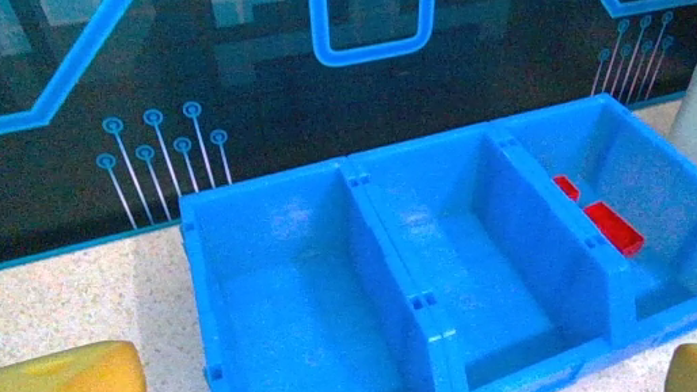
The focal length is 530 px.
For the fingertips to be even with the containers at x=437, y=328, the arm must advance 8.2 inches.
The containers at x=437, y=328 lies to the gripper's right.
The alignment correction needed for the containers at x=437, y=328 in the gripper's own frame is 1.0 inches to the right and 7.3 inches down.
